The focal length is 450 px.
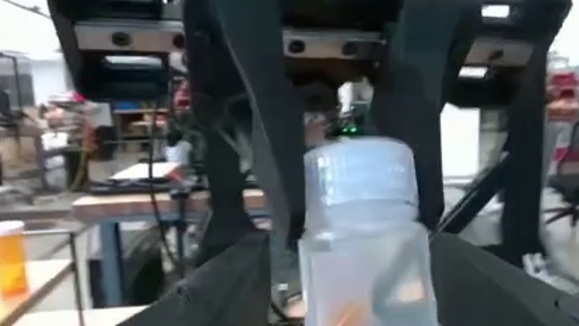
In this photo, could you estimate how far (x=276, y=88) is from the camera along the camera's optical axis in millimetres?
134

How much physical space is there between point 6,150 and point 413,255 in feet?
19.055

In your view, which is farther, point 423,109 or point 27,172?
point 27,172

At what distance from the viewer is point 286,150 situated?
126mm

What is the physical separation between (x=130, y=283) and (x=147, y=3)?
5.735 ft

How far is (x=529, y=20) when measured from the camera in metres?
0.171

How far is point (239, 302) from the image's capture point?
73 millimetres

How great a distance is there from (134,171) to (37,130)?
3.866m

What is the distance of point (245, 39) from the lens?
0.140m

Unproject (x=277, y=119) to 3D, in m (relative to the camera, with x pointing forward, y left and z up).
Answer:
(0.129, 0.003, 0.012)

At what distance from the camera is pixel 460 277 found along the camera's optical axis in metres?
0.086

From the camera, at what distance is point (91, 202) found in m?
1.521

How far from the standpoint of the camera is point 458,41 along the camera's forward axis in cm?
15.5

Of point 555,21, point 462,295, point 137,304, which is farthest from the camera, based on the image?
point 137,304

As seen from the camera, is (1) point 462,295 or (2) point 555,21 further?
(2) point 555,21

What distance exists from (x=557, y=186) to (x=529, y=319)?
3952 millimetres

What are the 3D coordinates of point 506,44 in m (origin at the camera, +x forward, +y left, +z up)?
(0.175, -0.086, 0.047)
